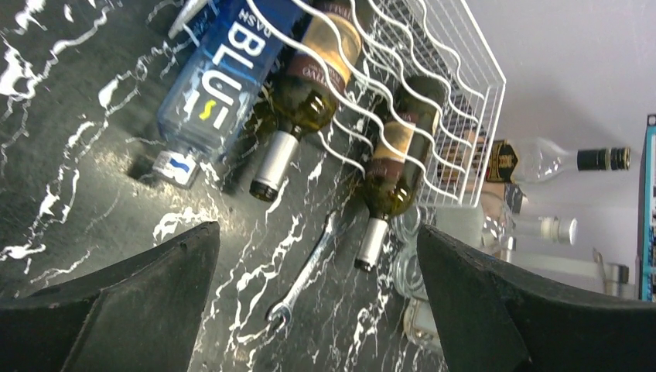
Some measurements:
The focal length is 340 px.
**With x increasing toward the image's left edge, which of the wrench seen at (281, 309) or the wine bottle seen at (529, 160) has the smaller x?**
The wine bottle

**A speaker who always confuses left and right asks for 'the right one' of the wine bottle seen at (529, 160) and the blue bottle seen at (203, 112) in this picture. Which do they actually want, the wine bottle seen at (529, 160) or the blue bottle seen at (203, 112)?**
The blue bottle

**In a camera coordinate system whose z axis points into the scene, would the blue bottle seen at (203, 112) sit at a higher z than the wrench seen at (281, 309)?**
No

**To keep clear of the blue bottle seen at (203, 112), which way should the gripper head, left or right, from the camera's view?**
Right

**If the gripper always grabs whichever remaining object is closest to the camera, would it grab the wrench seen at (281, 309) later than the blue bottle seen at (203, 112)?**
Yes

